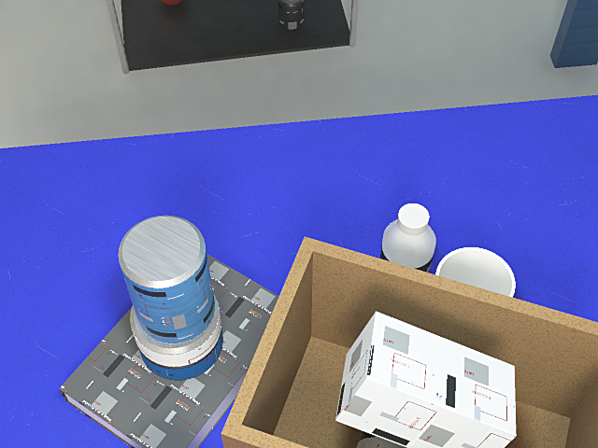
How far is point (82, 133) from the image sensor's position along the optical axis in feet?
7.024

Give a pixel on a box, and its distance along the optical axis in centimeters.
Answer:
(425, 389), 66.8 centimeters

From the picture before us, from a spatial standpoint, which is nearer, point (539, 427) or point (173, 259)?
point (173, 259)

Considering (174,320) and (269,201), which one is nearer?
(174,320)

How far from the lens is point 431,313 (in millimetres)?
802

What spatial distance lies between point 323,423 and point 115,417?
8.06 inches

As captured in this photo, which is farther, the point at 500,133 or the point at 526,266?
the point at 500,133

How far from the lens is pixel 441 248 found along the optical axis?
3.249ft

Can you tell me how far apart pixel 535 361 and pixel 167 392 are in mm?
355

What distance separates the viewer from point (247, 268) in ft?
3.203

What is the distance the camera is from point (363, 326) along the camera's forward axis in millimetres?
867

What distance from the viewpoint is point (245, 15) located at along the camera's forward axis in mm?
2364

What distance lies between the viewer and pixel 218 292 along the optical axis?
0.920 m

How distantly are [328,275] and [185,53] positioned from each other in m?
1.585

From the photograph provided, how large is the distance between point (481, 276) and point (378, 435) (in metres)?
0.250

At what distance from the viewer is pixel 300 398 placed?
0.884 meters

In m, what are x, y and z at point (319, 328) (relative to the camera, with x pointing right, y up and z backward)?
(0.021, -0.108, -0.903)

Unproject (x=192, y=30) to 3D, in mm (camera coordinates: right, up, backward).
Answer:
(-287, 520, -2331)
